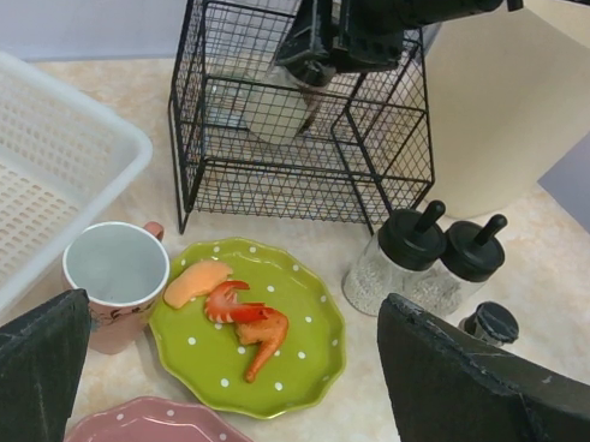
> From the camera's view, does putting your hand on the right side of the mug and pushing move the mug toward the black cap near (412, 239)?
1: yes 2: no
2: no
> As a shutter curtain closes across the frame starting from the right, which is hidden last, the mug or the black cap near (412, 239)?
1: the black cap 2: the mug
2: the mug
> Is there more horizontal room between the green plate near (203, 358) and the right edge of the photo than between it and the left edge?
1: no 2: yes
2: yes
